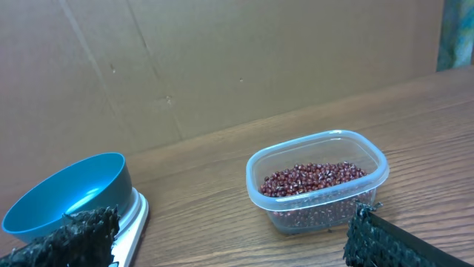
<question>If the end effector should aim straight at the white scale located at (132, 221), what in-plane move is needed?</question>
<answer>The alignment correction needed for the white scale located at (132, 221) in the end effector's frame is 15.6 cm left and 19.9 cm down.</answer>
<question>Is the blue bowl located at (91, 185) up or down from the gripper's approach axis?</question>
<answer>In the tool frame, pointing straight at the blue bowl located at (91, 185) requires the gripper to move down.</answer>
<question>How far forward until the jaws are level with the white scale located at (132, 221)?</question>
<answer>The approach-axis offset between the TCP and the white scale located at (132, 221) is 19.8 cm.</answer>
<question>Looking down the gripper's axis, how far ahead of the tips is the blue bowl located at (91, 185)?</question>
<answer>Along the gripper's pointing direction, the blue bowl located at (91, 185) lies ahead of the fingertips by 27.6 cm.</answer>
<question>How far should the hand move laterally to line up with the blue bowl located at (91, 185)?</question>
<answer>The sideways correction needed to align the end effector with the blue bowl located at (91, 185) is 26.0 cm left.</answer>
